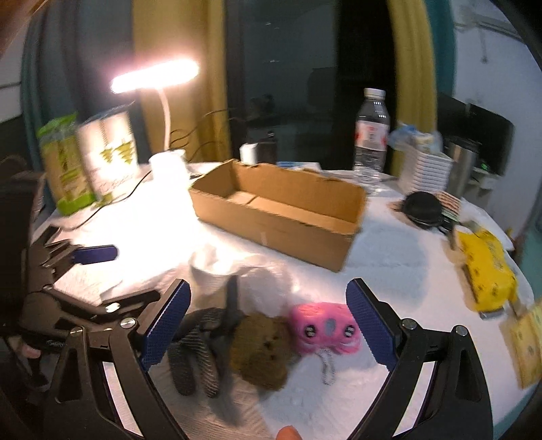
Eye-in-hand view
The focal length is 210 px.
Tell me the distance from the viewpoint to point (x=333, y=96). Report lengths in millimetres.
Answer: roughly 784 millimetres
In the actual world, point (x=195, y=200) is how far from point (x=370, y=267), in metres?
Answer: roughly 0.28 metres
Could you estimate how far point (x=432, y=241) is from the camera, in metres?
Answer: roughly 0.28 metres
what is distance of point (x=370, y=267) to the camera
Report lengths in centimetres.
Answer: roughly 25 centimetres
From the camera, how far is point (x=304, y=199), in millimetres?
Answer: roughly 354 millimetres
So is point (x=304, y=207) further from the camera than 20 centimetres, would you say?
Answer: yes
